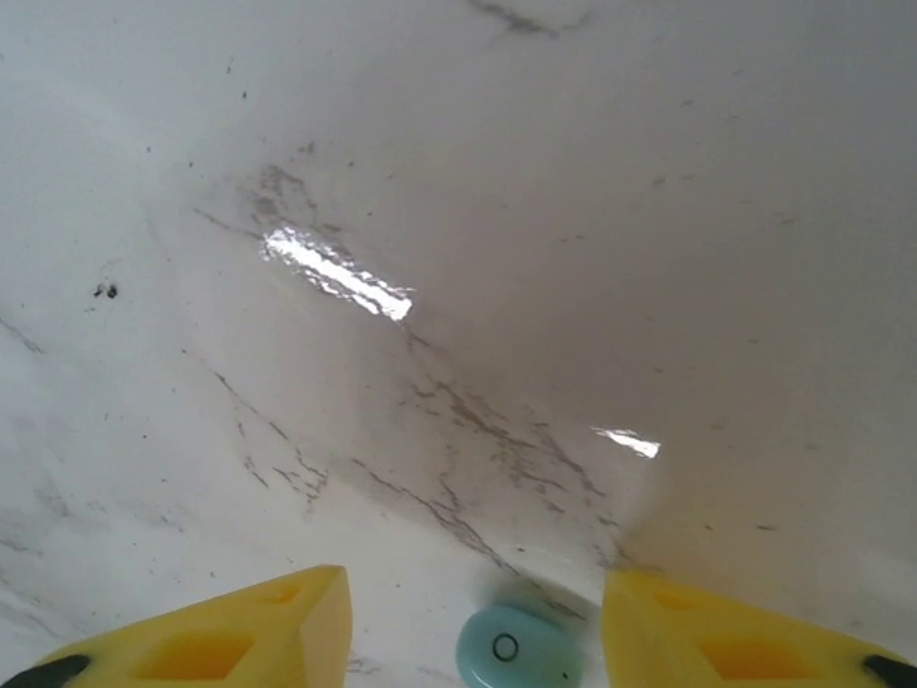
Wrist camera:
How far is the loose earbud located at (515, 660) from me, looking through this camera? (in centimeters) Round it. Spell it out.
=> Ten centimetres.
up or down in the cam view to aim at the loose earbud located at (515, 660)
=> Down.
